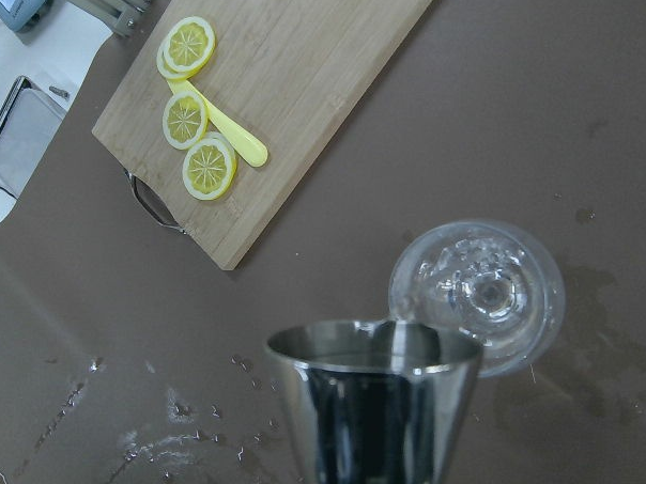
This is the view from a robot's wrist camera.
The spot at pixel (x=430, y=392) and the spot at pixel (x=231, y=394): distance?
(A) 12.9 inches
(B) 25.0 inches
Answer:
(A) 12.9 inches
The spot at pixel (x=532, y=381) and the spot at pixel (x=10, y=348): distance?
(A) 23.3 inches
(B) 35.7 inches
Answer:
(A) 23.3 inches
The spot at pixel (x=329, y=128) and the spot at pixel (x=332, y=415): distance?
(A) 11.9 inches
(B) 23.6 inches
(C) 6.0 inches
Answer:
(A) 11.9 inches
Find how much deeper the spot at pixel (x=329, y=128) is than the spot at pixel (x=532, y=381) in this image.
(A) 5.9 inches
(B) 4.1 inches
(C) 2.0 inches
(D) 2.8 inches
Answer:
(D) 2.8 inches
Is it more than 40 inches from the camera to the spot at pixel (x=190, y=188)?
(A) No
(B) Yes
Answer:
(A) No
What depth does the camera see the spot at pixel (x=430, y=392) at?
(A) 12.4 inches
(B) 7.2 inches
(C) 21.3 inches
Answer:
(B) 7.2 inches
